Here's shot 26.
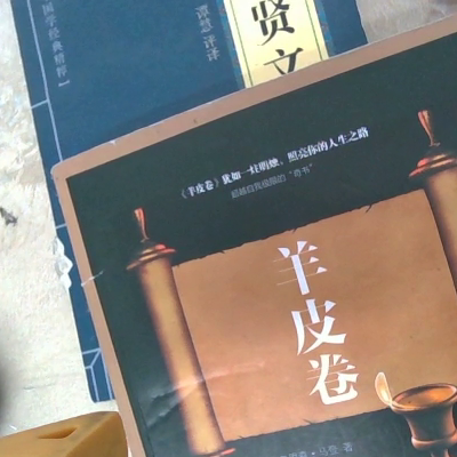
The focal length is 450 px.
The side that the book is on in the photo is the right.
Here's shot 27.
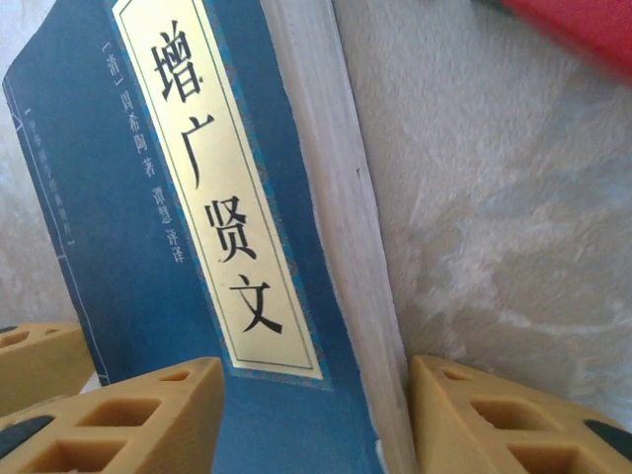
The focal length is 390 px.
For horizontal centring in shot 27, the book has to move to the right.
